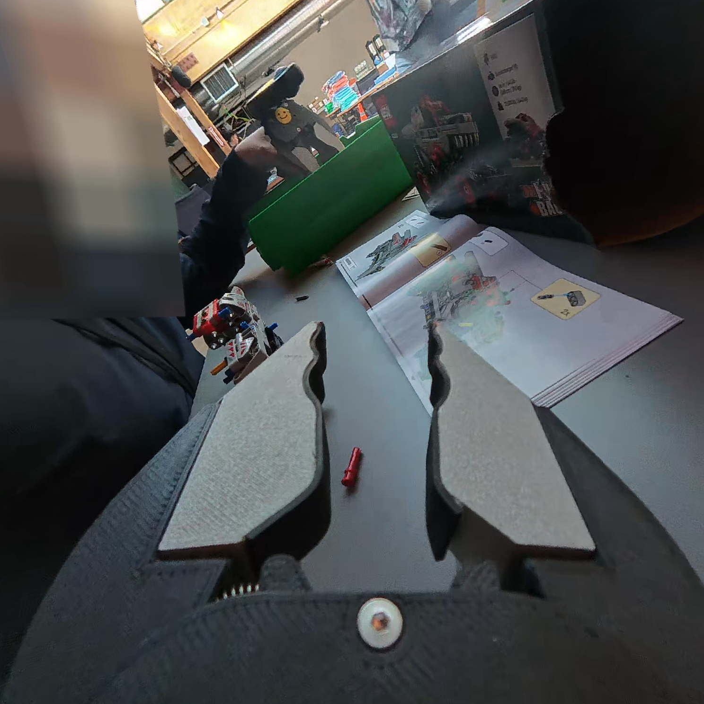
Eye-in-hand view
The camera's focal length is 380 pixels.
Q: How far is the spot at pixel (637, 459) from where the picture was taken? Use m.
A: 0.140 m
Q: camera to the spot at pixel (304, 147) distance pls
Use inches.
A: 25.9 in
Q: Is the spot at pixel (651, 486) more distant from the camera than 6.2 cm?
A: yes
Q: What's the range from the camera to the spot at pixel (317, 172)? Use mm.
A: 543 mm
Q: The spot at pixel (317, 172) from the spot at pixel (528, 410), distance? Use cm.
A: 53.2 cm
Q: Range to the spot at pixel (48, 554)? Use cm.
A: 30.2 cm
